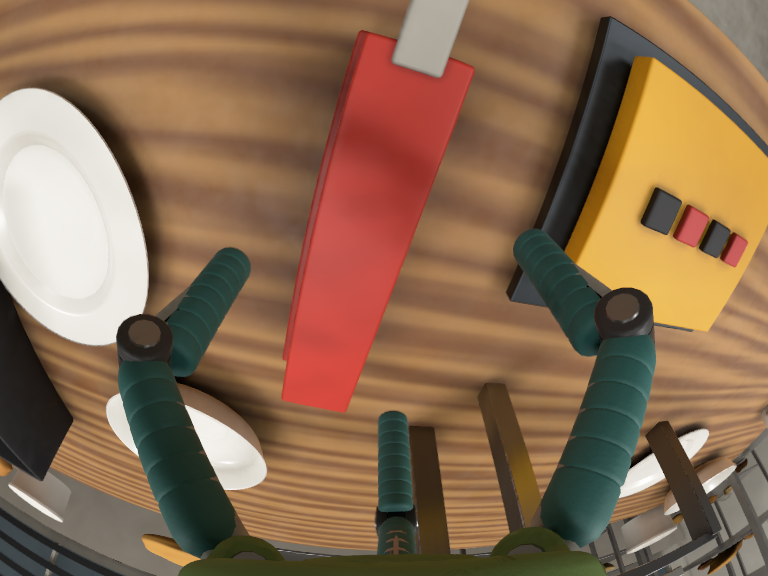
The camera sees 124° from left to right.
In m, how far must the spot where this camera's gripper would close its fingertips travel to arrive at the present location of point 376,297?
0.044

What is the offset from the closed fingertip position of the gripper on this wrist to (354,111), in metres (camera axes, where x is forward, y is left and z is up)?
(-0.005, 0.012, 0.080)

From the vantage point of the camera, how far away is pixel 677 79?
13.8cm

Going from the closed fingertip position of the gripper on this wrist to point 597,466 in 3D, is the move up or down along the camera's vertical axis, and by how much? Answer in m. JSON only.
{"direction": "down", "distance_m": 0.018}

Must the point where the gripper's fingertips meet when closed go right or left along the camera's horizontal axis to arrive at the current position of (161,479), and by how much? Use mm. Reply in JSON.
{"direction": "left", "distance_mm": 40}

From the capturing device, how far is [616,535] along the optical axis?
264.8 cm

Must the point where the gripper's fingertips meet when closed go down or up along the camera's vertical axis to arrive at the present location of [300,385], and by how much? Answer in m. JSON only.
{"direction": "down", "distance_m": 0.047}

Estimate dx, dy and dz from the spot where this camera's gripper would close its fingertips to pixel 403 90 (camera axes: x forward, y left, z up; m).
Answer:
(-0.009, -0.007, 0.087)

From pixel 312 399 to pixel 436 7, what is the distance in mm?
217

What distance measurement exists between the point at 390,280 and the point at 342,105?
8.9cm

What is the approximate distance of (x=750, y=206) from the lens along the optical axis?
0.594 ft

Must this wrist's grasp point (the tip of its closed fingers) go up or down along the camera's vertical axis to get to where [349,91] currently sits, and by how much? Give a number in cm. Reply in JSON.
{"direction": "up", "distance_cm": 8.7}

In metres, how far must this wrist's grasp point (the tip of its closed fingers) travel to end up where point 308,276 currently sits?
0.054

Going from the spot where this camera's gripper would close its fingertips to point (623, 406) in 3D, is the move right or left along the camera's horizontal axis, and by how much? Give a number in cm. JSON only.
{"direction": "right", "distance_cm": 4.3}

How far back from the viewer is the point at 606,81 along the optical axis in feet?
0.549

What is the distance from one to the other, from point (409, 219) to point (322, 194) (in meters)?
0.038

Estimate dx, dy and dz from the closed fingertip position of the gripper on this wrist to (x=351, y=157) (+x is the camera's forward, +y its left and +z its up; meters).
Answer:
(0.005, 0.014, 0.064)

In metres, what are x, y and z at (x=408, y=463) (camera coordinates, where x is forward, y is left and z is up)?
(0.136, -0.010, -0.073)

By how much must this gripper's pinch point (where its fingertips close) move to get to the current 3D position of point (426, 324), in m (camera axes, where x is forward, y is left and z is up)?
(0.164, -0.035, -0.018)

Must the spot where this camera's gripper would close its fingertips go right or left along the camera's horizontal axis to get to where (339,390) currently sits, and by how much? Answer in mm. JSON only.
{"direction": "left", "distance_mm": 28}
